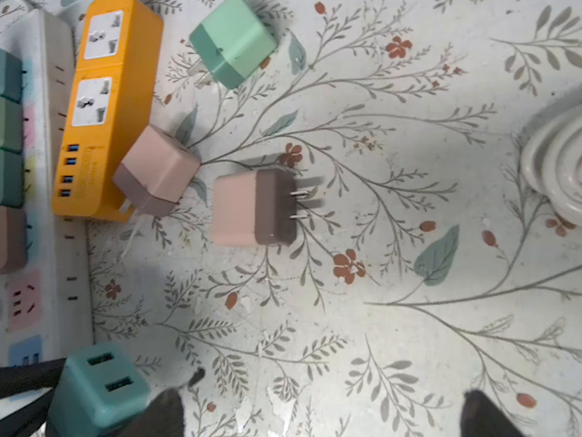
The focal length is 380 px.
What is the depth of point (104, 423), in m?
0.170
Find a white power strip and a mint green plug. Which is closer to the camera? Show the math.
White power strip: pixel (58, 53), depth ≈ 33.2 cm
Mint green plug: pixel (231, 38), depth ≈ 25.1 cm
Compare the depths: 25.1 < 33.2
Closer: mint green plug
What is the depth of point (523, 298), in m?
0.189
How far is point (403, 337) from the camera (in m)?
0.205
